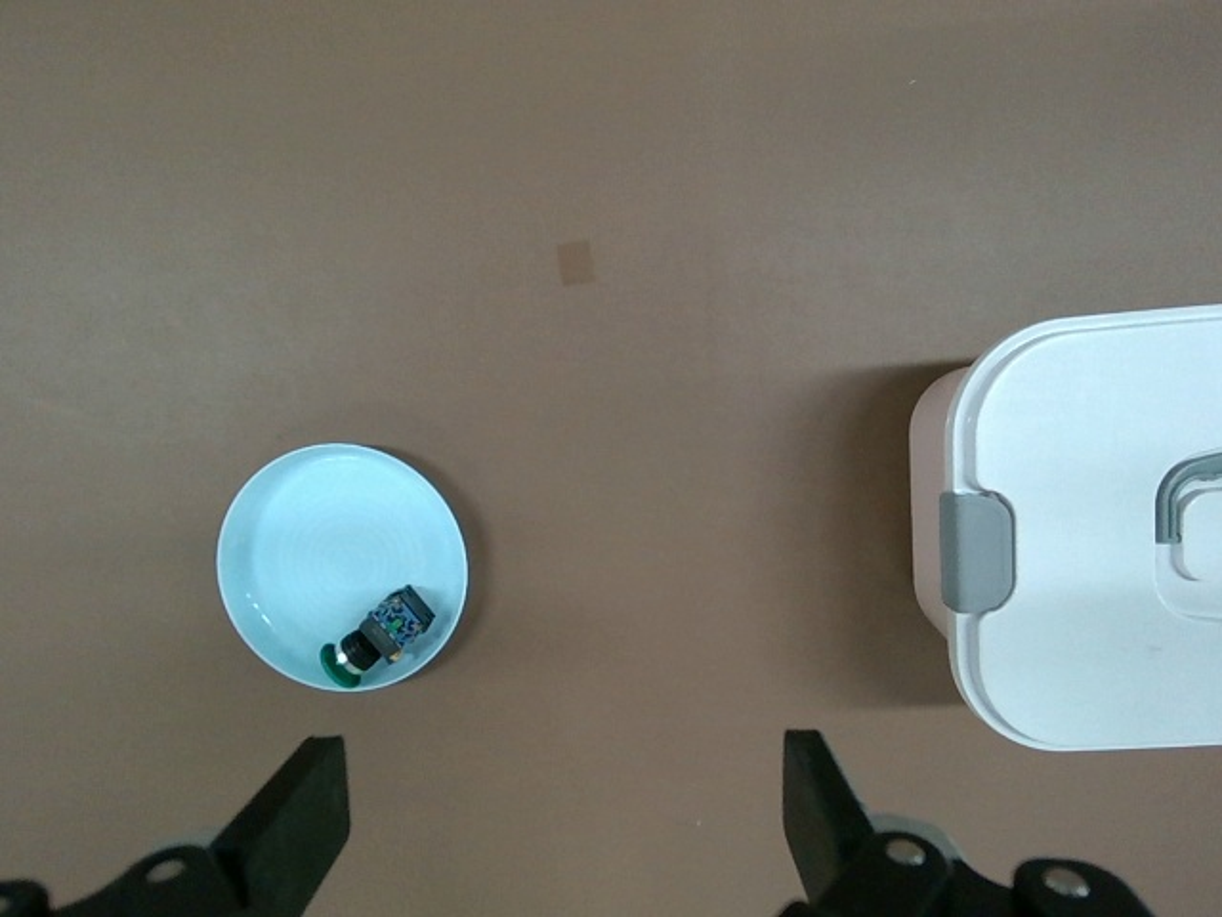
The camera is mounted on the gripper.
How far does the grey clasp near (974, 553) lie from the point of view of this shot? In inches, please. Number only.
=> 15.5
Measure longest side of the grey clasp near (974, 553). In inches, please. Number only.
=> 2.6
